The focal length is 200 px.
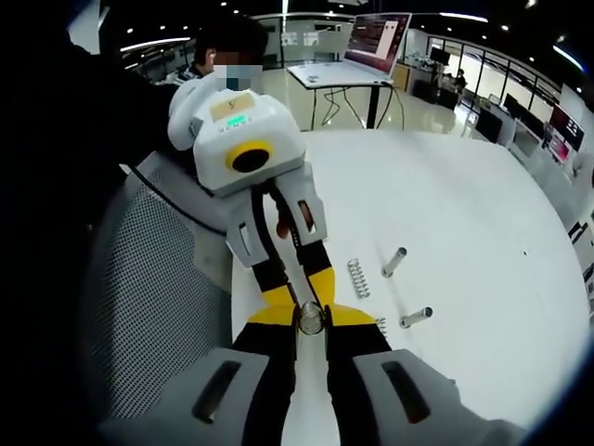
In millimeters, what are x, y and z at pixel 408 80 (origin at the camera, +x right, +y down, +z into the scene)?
(2472, -3304, 3280)

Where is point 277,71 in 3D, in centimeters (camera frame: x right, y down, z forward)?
(-77.9, -426.7, 441.6)

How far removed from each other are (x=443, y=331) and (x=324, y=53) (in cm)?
534.4

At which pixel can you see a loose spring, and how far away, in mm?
[357, 277], 240 mm

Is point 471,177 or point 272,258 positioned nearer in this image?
point 272,258

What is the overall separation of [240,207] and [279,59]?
551.5 centimetres

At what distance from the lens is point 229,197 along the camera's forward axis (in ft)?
0.47

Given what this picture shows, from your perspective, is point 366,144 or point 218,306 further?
point 366,144

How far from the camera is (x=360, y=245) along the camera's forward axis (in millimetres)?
273

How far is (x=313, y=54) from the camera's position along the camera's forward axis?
3.56 meters

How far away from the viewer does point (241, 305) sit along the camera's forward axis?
0.22 m

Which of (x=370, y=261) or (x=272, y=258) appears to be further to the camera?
(x=370, y=261)

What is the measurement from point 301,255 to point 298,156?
0.07 m

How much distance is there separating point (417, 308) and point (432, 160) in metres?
0.39

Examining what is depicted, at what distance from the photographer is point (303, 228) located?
0.15 metres

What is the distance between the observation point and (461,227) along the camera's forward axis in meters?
0.28

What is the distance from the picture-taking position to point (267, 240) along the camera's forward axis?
0.508 ft

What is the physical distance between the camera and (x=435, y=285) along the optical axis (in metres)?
0.22
